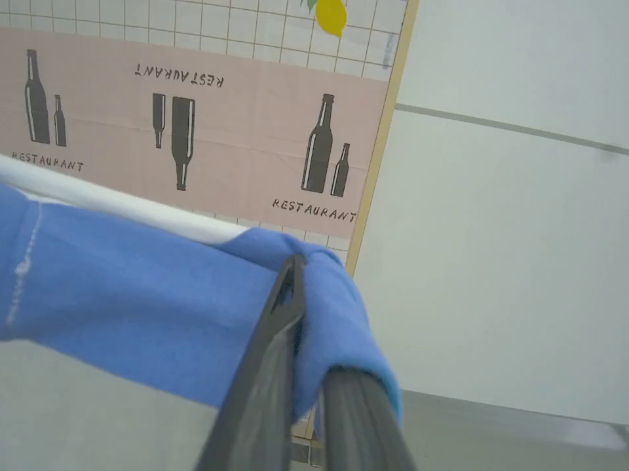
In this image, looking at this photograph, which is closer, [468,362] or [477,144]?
[477,144]

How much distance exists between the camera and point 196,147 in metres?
0.572

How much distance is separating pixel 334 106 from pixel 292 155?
109 mm

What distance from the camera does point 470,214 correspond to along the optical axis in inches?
30.43

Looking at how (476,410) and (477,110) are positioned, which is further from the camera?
(476,410)

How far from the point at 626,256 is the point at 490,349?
1.253 feet

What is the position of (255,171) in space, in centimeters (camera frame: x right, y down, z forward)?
(-10.8, -11.8, 59.3)

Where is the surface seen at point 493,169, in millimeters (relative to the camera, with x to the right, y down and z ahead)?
(391, -145, 730)

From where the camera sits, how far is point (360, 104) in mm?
543

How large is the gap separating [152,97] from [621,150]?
3.088 feet

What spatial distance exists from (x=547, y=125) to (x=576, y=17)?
0.191 metres

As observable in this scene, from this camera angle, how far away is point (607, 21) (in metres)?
0.590

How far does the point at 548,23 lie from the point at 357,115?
39.8 centimetres

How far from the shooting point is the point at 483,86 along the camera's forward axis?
0.632 meters

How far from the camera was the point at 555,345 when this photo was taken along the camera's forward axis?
34.09 inches

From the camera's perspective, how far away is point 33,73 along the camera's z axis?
0.511 m

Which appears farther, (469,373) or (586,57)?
(469,373)

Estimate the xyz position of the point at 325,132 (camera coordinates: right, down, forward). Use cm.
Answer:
(1.9, -18.4, 57.7)

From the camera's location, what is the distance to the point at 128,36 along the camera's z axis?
0.489m

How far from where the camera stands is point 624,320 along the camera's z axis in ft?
2.726

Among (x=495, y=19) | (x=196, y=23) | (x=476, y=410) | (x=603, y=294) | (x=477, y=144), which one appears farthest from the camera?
(x=476, y=410)

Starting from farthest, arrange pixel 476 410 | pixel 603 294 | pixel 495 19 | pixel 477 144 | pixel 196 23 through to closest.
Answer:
pixel 476 410, pixel 603 294, pixel 477 144, pixel 495 19, pixel 196 23

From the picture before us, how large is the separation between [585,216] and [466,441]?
2.365 ft
